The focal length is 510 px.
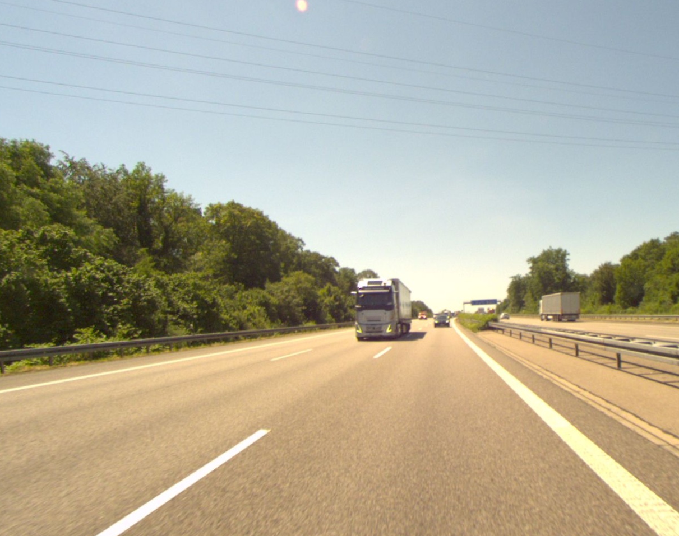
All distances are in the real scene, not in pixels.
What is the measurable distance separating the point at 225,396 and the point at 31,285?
1791 cm

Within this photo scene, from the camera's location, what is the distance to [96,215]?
68433 mm

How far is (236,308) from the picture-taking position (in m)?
46.1

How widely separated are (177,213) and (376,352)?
58.8 meters

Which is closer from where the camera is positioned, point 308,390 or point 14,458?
point 14,458

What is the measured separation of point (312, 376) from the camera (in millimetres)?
14373

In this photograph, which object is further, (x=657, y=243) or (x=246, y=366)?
(x=657, y=243)

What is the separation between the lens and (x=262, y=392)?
11.7 meters

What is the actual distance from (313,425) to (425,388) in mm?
4056

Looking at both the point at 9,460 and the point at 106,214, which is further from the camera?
the point at 106,214

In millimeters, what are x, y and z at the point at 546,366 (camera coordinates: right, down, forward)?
(6256, 2919, 14206)

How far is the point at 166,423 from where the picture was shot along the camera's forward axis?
8.80 metres

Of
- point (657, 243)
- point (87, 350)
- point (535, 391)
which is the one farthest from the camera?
point (657, 243)

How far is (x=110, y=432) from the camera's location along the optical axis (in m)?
8.27

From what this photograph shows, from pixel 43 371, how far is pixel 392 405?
15.3m

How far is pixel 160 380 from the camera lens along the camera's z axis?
14953 mm

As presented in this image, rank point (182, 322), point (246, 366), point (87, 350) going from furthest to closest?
point (182, 322) → point (87, 350) → point (246, 366)

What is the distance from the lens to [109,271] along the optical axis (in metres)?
31.2

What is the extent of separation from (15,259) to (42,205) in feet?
77.3

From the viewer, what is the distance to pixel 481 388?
10.4 meters

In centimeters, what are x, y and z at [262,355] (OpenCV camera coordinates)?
(-310, 388, 2288)

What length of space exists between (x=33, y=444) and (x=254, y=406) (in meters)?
3.33

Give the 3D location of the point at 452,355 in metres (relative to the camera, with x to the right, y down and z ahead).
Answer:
(4.47, 3.42, 19.15)
